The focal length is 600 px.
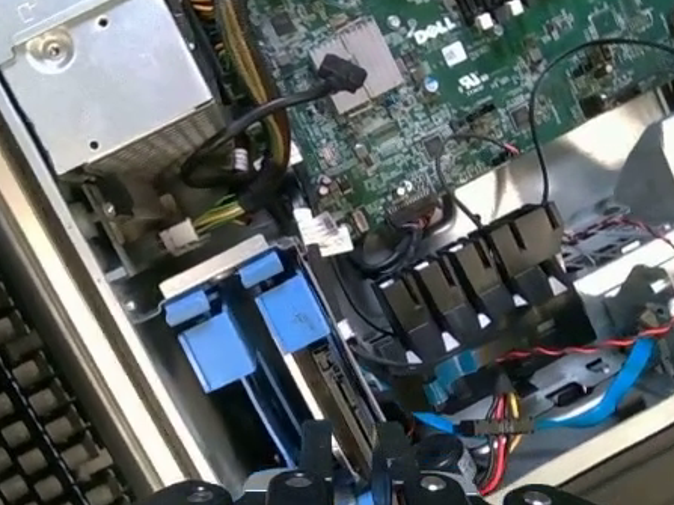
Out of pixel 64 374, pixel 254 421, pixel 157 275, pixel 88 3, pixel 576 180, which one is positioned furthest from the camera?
pixel 576 180

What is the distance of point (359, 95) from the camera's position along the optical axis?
1.180ft

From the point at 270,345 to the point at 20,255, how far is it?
0.20 m

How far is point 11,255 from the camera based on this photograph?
36.1cm

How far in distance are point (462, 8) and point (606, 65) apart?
3.86 inches

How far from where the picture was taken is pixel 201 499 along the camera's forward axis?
9.8cm

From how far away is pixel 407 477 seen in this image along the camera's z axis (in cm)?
11.6

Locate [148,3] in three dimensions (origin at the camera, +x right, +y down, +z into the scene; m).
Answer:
(-0.067, -0.088, 0.208)

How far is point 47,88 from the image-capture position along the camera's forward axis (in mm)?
205

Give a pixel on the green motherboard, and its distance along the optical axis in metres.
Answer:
[428, 101], 0.375 metres

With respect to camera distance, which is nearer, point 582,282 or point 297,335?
point 297,335

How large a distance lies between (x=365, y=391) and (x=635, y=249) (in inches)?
6.58

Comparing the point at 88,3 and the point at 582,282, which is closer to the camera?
the point at 88,3

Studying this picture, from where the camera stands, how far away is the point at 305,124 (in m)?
0.37

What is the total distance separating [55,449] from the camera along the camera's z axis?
345 mm

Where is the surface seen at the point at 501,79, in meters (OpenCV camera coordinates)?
(0.103, -0.109, 0.381)

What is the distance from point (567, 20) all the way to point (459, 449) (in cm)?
27.8

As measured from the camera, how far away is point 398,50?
371mm
